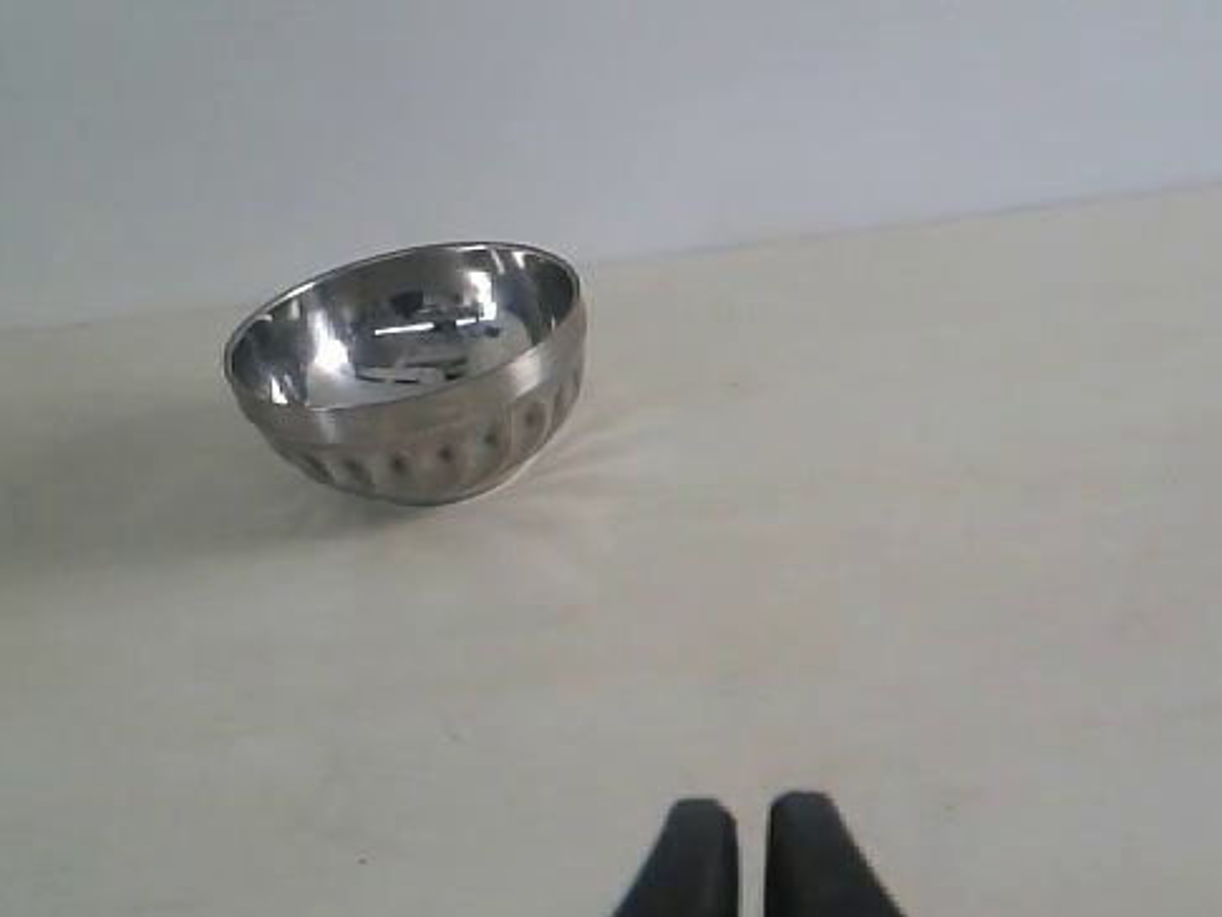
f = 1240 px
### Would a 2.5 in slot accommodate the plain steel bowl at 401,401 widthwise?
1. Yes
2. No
2. No

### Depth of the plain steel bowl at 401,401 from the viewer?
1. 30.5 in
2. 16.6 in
2. 16.6 in

